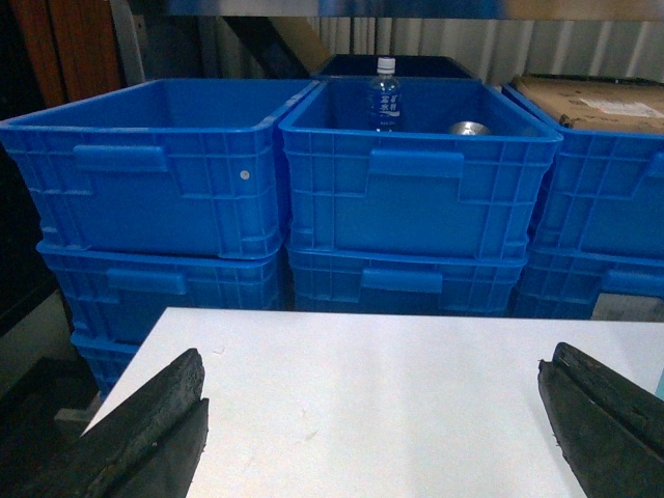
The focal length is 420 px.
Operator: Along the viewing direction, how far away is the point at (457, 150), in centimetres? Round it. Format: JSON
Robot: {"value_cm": 46}
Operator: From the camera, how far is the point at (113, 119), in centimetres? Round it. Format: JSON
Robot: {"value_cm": 64}
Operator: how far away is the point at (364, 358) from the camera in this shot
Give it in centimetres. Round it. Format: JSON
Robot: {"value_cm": 46}
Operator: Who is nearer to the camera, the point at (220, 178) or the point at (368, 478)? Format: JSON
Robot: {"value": "point at (368, 478)"}
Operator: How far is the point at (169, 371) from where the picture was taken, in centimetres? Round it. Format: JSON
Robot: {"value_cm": 9}
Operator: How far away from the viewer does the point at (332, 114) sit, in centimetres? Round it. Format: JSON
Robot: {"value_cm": 84}
